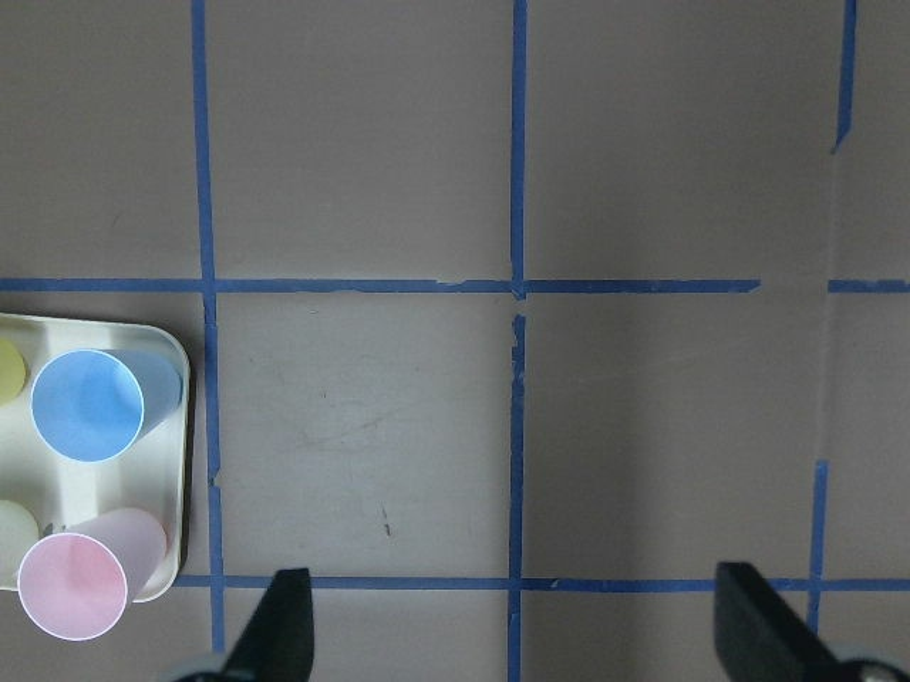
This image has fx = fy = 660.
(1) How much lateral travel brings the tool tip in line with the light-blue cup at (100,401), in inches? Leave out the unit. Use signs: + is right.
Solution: -11.2
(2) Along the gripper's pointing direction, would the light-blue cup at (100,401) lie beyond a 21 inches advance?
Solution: No
